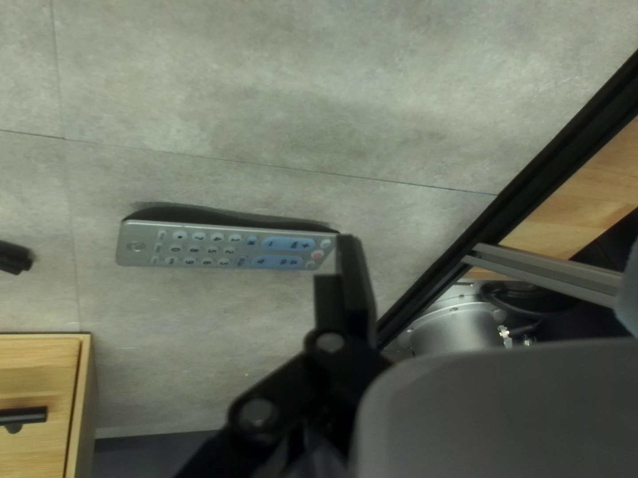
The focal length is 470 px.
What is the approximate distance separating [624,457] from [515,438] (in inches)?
0.56

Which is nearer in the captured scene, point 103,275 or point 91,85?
point 91,85

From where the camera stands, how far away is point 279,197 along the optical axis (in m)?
0.33

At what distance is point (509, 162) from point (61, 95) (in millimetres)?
282

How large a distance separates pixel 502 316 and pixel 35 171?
0.48 m

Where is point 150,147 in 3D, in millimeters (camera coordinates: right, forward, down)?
(-97, 275, -53)

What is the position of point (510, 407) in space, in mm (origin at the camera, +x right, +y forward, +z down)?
(30, 74, 27)

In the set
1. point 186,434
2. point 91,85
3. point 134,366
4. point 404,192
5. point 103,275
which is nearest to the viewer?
point 91,85

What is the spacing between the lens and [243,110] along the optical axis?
0.27m

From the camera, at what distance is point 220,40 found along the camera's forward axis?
230 mm

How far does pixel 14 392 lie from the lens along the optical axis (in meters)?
0.39

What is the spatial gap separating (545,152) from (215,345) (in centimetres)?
37.0

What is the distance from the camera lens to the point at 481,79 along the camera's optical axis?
274mm

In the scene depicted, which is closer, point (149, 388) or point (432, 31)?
point (432, 31)

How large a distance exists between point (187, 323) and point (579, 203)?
37.0 centimetres

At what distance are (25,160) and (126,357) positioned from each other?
0.963ft

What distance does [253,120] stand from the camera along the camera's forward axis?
0.27m

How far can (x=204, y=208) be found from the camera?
326mm

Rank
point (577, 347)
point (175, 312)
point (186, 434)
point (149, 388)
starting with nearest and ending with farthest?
point (577, 347), point (175, 312), point (149, 388), point (186, 434)

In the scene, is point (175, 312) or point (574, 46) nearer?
point (574, 46)

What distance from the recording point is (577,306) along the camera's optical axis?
0.48 meters

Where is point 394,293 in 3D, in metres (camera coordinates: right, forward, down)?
(0.076, 0.480, 0.055)

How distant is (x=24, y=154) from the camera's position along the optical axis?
0.871 ft
